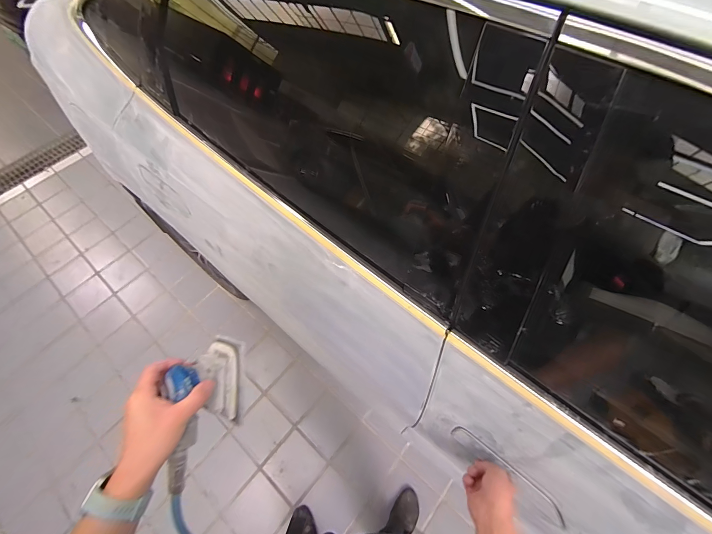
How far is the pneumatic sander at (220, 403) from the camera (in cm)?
44.2
